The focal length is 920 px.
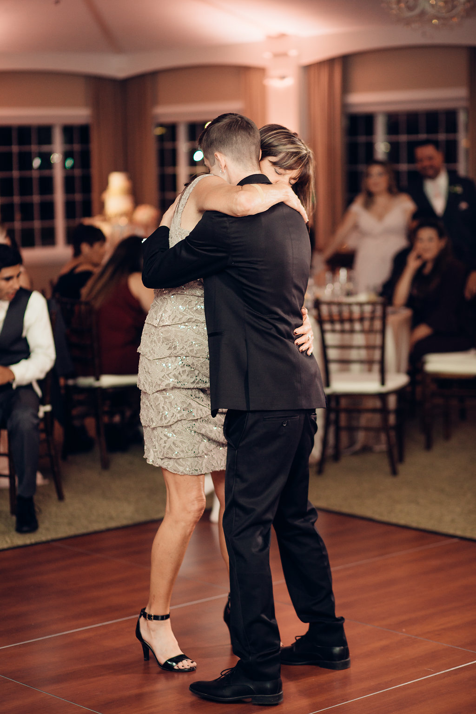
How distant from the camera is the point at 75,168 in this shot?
41.5 feet

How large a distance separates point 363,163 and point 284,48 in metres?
1.71

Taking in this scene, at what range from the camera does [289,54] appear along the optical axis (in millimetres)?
10398

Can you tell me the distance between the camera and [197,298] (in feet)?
8.14

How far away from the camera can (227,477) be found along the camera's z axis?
7.69 ft

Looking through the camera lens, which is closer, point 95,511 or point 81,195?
point 95,511

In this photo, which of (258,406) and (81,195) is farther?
(81,195)

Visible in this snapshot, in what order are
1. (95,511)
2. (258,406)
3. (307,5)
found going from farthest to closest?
1. (307,5)
2. (95,511)
3. (258,406)

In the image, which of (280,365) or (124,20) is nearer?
(280,365)

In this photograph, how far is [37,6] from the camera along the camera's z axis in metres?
9.67

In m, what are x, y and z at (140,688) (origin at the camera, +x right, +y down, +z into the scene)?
(-0.27, 0.90, 2.49)

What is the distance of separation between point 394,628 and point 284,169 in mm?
1475

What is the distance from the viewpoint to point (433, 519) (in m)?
4.20

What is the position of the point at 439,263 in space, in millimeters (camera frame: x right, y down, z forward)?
(1348, -628, 6141)

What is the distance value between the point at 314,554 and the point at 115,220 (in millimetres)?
9171

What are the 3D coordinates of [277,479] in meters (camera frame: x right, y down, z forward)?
(0.10, 0.31, 2.34)

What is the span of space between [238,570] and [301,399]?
460 mm

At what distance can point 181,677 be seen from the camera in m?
2.58

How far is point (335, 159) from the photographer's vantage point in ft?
35.3

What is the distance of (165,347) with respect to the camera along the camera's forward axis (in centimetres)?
247

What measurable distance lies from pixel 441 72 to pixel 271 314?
8856 mm

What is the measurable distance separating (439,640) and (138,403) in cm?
311

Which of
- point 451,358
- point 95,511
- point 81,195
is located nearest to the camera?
point 95,511
